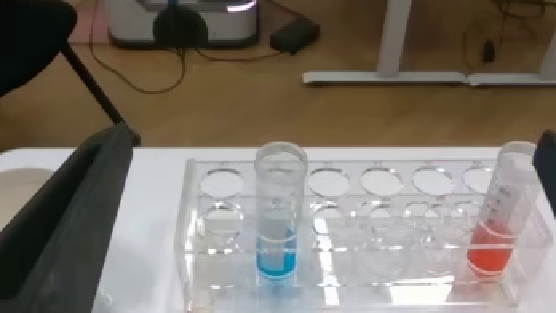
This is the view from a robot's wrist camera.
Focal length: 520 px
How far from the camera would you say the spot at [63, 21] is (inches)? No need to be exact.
49
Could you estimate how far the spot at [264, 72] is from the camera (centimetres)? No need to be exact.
189
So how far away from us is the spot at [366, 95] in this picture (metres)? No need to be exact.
1.79
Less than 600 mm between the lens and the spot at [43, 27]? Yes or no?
No.
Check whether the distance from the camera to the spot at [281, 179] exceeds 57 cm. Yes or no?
No.
